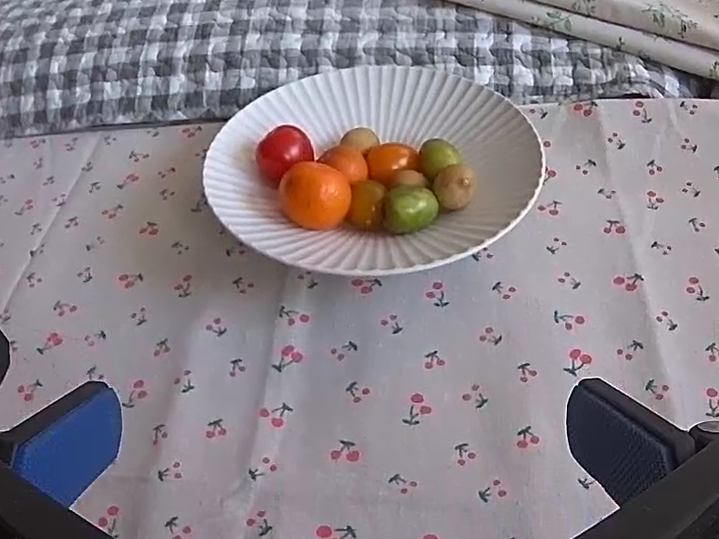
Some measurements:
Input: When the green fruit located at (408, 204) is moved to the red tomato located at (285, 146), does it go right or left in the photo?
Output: left
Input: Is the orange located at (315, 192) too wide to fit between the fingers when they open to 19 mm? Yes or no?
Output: yes
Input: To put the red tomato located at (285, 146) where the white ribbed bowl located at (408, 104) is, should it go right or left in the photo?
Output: right
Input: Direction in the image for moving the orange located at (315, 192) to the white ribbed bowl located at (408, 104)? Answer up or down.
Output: up
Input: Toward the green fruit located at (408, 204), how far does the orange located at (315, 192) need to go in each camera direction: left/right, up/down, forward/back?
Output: right 54 mm, down 7 mm, back 0 mm
